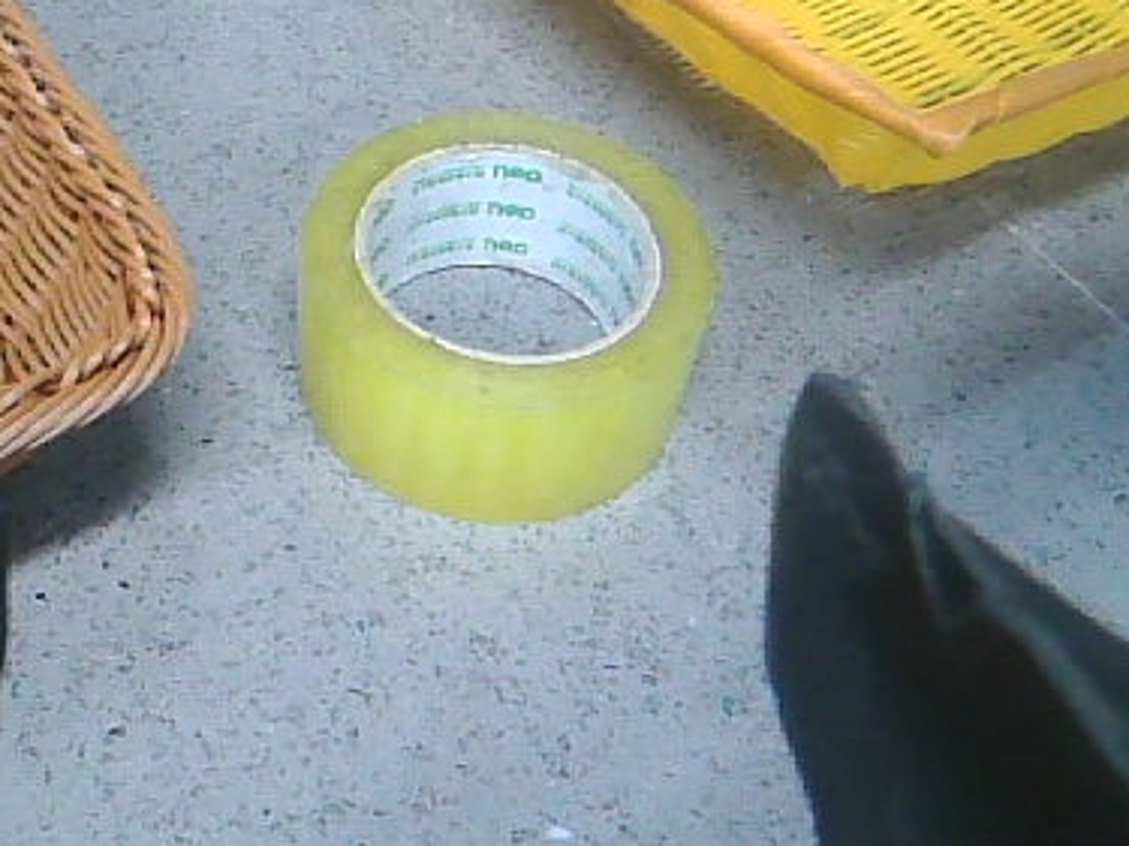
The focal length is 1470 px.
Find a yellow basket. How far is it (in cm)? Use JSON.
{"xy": [958, 25], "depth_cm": 53.8}
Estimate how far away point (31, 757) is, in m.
0.333
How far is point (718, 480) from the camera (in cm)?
40.2
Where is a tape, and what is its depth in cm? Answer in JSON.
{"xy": [471, 432], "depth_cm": 36.3}
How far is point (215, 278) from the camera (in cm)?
44.1
